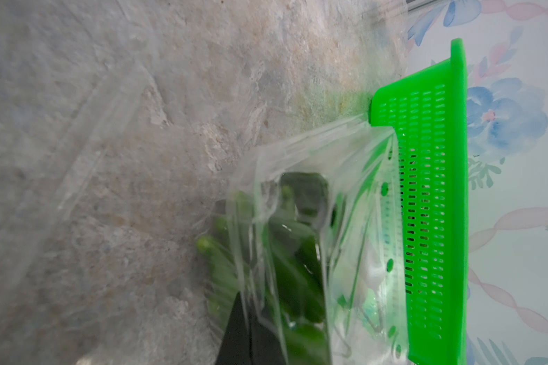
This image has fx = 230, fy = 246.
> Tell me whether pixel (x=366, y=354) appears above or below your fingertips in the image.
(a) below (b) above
a
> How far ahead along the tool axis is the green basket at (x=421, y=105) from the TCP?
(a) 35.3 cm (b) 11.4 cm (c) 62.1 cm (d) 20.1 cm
d
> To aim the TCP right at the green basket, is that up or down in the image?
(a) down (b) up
b
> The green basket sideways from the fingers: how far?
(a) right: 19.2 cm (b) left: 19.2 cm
a
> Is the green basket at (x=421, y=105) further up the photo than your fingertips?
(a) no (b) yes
b
